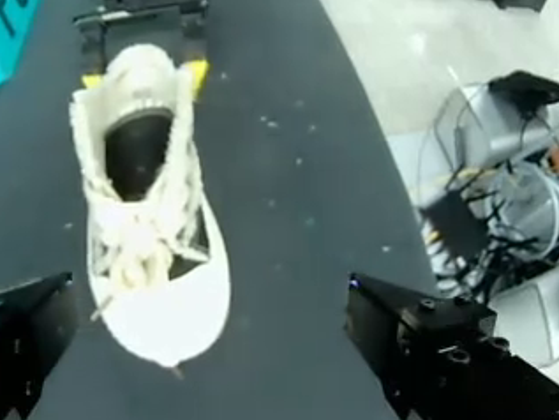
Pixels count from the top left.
For this image, determine the depth of the surface at (328,120).
0.335 m
depth check: the surface at (350,163) beyond the surface at (452,87)? Write 1 for yes and 0 for no.
0
For my depth test, please say which of the surface at (417,300) and the surface at (143,403) is the farther object.
The surface at (143,403)
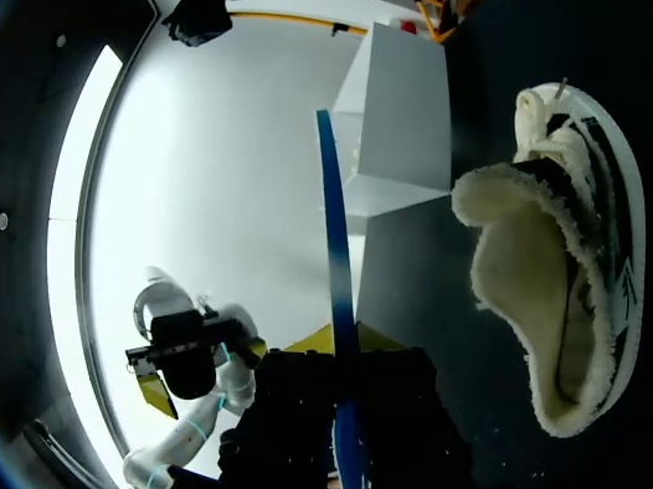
For this image, determine the depth of the insole @ (337,273).
0.100 m
depth check: the surface at (376,132) beyond the surface at (308,258)? Write 1 for yes and 0 for no.
0
For my depth test, please say which of the surface at (186,117) and the surface at (375,277) is the farther object.
The surface at (186,117)
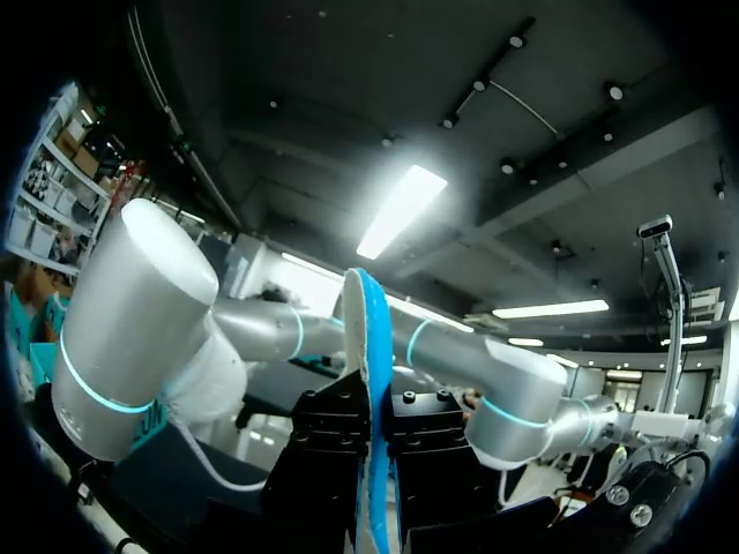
For this image, determine the depth of the surface at (268,172).
3.017 m
depth check: the surface at (213,121) beyond the surface at (276,388)? Write 1 for yes and 0 for no.
1
For my depth test, please say which of the surface at (390,113) and the surface at (232,110) is the farther object.
The surface at (232,110)
